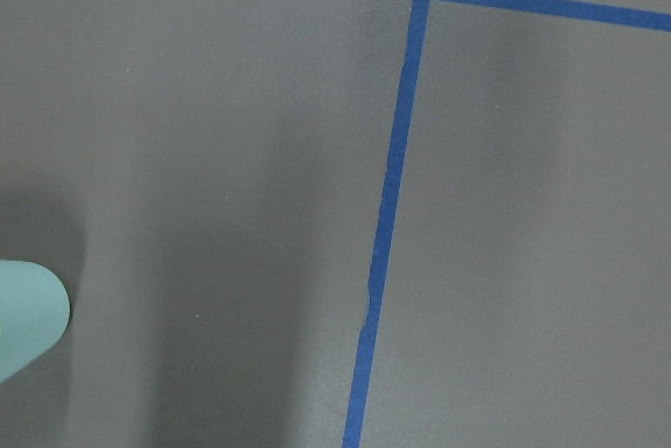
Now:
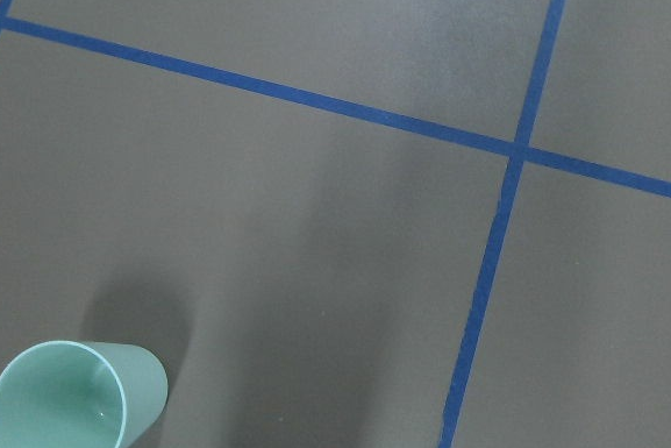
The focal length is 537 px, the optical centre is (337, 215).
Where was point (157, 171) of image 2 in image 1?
[16, 64]
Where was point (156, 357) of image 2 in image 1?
[50, 271]
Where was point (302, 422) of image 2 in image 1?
[222, 316]
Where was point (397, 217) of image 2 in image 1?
[295, 81]
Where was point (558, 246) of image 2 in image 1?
[474, 90]
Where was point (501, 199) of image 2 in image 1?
[408, 46]
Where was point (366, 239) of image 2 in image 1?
[265, 110]
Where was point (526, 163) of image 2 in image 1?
[432, 1]
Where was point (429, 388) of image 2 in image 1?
[351, 260]
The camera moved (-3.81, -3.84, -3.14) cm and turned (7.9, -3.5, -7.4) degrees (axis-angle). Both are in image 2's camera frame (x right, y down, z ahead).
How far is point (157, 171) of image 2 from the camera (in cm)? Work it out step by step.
Same point in image 1: (16, 64)
Lens distortion: small
Without the rotation = (16, 64) rotated by (-7.9, 3.5, 7.4) degrees = (84, 110)
Disparity in x = 84 - 157 = -73 px
Pixels from centre = 84 - 337 = -253 px
Depth = (focal length * move right - pixels from centre * move ahead) / disparity = (537 * (-3.81) - (-253) * (-3.14)) / (-73) = (-2045.97 - 794.42) / (-73) = -2840.39 / (-73) = 38.9 cm
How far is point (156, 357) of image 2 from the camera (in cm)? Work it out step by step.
Same point in image 1: (50, 271)
Lens distortion: small
Without the rotation = (50, 271) rotated by (-7.9, 3.5, 7.4) degrees = (76, 309)
Disparity in x = 76 - 156 = -80 px
Pixels from centre = 76 - 337 = -261 px
Depth = (focal length * move right - pixels from centre * move ahead) / disparity = (537 * (-3.81) - (-261) * (-3.14)) / (-80) = (-2045.97 - 819.54) / (-80) = -2865.51 / (-80) = 35.8 cm
